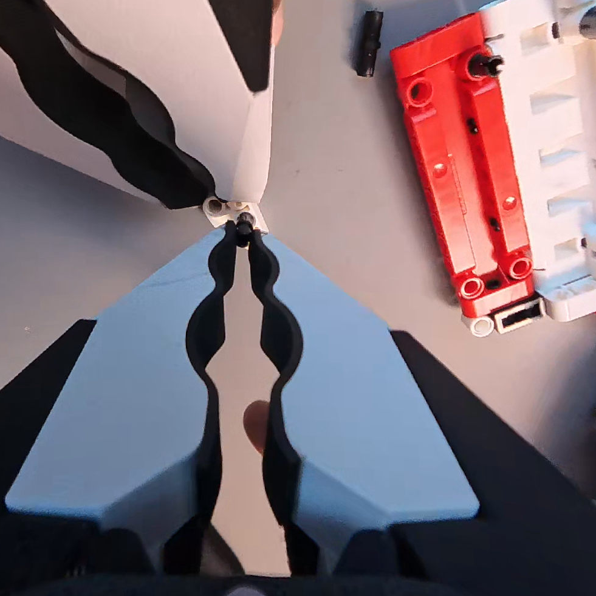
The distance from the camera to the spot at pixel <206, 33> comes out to 7.5 cm.
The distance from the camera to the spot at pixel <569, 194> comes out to 15.5 cm.
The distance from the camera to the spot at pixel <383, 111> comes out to 14.6 cm.
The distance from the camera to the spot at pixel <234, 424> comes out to 21.9 cm.
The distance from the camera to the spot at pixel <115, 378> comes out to 8.0 cm.
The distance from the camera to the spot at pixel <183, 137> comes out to 10.3 cm.
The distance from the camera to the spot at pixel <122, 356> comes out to 8.5 cm.
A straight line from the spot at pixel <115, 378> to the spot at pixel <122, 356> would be 0.6 cm long.
